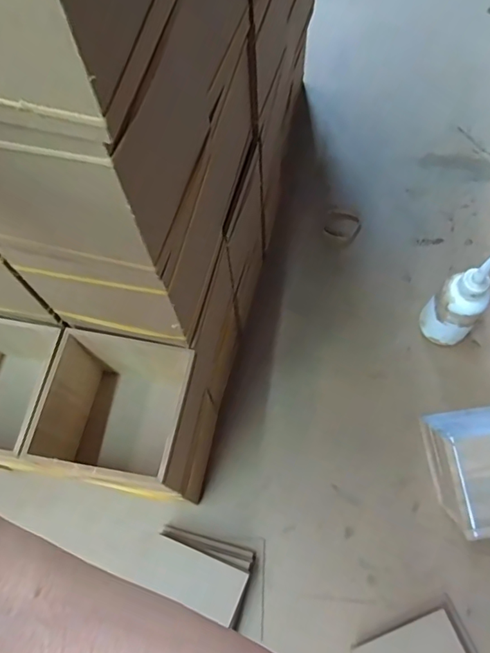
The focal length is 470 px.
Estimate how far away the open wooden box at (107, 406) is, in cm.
43.6
